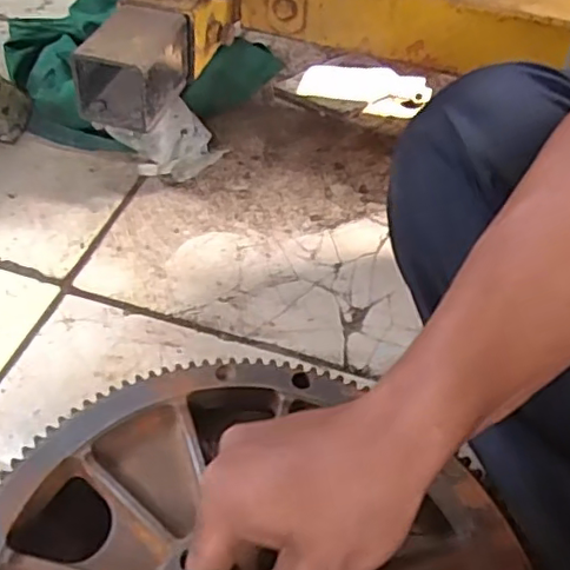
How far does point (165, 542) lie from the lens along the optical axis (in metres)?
0.376

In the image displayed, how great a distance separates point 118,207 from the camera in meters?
0.629

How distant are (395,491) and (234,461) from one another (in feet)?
0.241

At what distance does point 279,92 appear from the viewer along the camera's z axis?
783mm

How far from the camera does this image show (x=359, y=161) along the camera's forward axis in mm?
713

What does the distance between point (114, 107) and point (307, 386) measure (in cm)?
28.7

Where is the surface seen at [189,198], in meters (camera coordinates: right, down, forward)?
(-0.093, -0.084, 0.648)

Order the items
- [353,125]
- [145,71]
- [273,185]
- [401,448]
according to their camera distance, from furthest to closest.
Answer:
[353,125] → [273,185] → [145,71] → [401,448]

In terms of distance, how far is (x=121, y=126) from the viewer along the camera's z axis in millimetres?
549

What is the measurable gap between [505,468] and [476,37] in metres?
0.400

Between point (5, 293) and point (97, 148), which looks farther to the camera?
point (97, 148)

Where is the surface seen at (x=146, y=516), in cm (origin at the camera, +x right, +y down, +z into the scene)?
(-7.8, 13.0, 38.7)

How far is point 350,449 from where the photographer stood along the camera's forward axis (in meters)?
0.302

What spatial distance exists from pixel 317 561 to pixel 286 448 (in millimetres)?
47

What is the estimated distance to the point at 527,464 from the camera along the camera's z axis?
0.386 metres

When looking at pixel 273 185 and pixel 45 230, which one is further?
pixel 273 185

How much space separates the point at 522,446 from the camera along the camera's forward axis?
385mm

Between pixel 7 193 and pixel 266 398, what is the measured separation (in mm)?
348

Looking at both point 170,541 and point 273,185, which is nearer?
point 170,541

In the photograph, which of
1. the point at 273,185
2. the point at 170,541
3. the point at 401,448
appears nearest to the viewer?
the point at 401,448

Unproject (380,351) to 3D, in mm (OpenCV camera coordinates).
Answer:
(74, 51, 540)

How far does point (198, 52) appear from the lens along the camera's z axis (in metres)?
0.606

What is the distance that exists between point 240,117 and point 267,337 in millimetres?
314
